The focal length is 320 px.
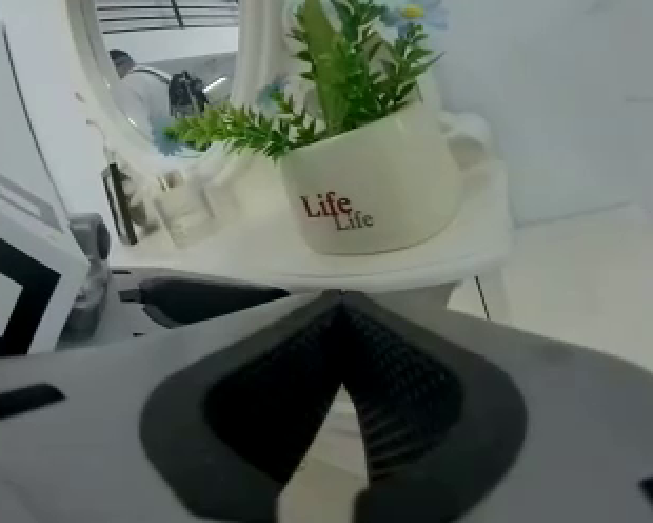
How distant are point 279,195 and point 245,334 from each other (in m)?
0.303

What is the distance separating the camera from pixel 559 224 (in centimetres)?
27.4

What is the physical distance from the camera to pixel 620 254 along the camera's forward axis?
0.719ft

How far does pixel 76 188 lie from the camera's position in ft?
3.122

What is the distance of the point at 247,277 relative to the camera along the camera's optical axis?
26.7 centimetres

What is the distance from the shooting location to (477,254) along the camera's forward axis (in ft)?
0.536

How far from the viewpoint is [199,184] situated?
0.406 metres

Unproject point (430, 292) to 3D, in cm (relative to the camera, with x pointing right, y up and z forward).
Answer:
(5.9, -1.9, 18.4)

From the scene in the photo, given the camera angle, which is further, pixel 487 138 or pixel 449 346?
pixel 487 138

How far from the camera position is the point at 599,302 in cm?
20.7

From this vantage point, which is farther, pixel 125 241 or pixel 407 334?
pixel 125 241

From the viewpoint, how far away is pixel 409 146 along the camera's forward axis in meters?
0.168

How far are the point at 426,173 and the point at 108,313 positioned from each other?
0.570 ft

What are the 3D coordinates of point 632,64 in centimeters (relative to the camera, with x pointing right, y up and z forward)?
(25.0, 13.3, 15.5)

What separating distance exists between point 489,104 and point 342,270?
0.194 m

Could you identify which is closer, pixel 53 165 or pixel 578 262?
pixel 578 262

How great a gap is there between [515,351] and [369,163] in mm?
123

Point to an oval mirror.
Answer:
(171, 13)
